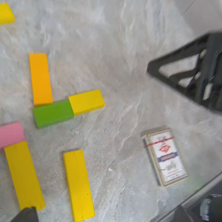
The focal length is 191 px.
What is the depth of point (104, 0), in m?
0.468
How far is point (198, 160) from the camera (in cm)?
39.2
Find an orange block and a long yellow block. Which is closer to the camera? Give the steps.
Orange block: at (40, 78), depth ≈ 32.3 cm
Long yellow block: at (79, 185), depth ≈ 28.6 cm
Compare the depths: 28.6 < 32.3
Answer: long yellow block
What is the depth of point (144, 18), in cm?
49.4
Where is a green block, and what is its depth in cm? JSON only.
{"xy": [53, 114], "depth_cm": 30.9}
